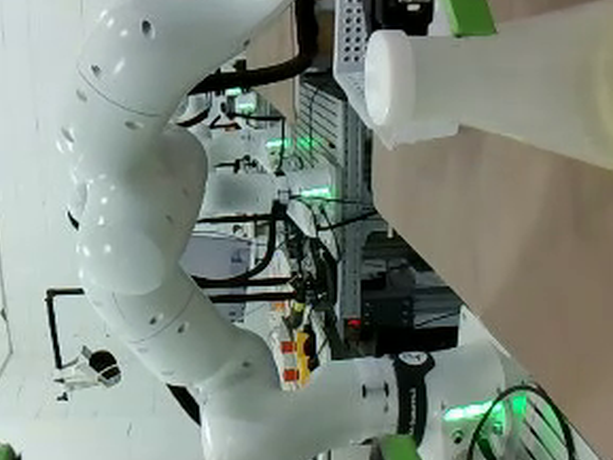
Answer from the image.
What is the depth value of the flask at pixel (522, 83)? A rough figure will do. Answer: 0.35 meters
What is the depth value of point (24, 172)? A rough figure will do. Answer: 4.60 meters
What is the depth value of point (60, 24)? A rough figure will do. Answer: 4.42 meters
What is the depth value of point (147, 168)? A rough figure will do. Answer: 0.64 meters
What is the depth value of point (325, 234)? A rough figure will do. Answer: 2.09 meters
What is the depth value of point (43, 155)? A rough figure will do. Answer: 4.62 meters
